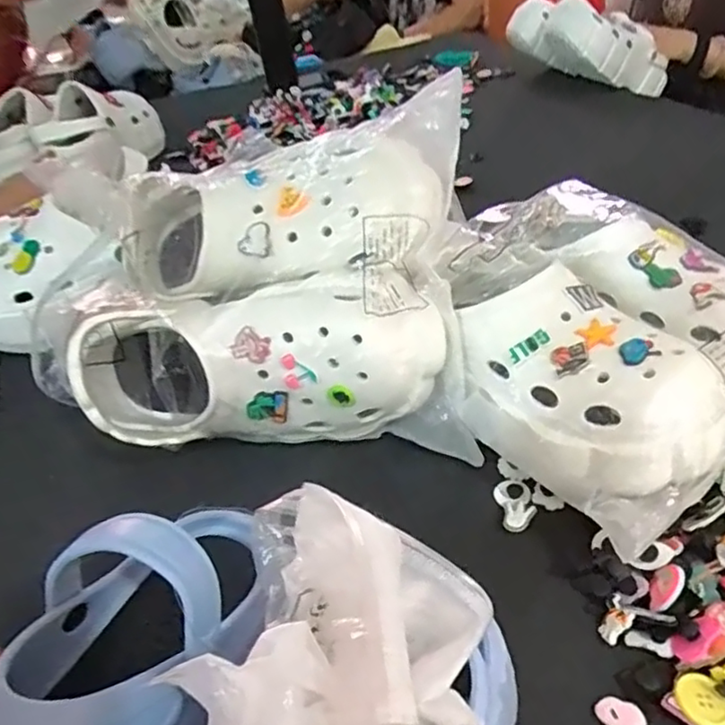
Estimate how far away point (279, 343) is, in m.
0.415
